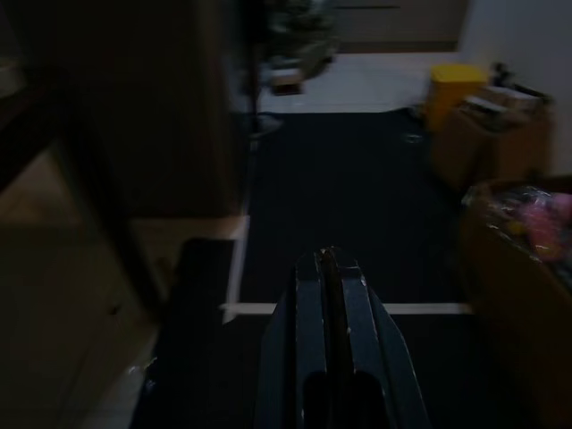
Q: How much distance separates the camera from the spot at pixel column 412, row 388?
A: 6.8 cm
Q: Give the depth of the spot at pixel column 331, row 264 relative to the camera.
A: 9.3 cm
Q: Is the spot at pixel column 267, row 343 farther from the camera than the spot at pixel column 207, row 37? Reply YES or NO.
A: NO
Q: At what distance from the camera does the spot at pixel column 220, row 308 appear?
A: 110.1 cm
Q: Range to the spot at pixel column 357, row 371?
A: 6.7 cm
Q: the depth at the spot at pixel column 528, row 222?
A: 81.7 cm
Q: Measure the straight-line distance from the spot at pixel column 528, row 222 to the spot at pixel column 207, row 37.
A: 90.8 cm
